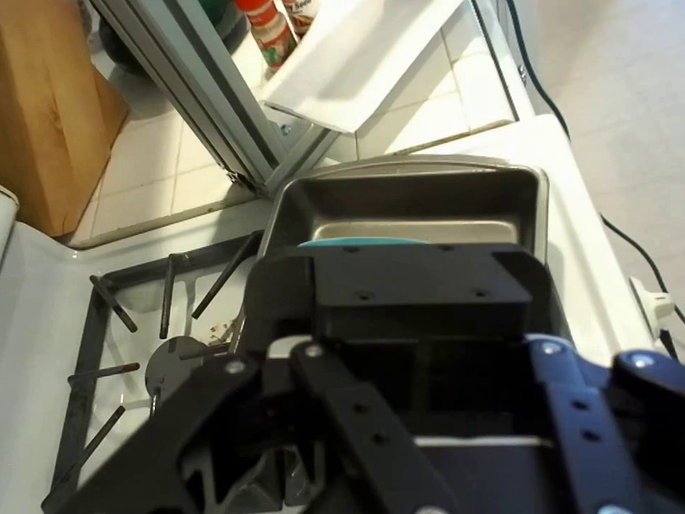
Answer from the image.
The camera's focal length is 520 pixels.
farther of point (x=125, y=465) and point (x=339, y=90): point (x=339, y=90)
point (x=53, y=210) vs point (x=132, y=82) farther: point (x=132, y=82)
distance between point (x=279, y=31) and point (x=210, y=230): 0.253 m
depth to point (x=210, y=230): 0.569 m
less depth (point (x=279, y=31) vs point (x=318, y=117)): point (x=318, y=117)
direct distance point (x=339, y=90)–point (x=53, y=210): 0.352 m
3D dist point (x=132, y=82) to point (x=125, y=465): 0.760 m
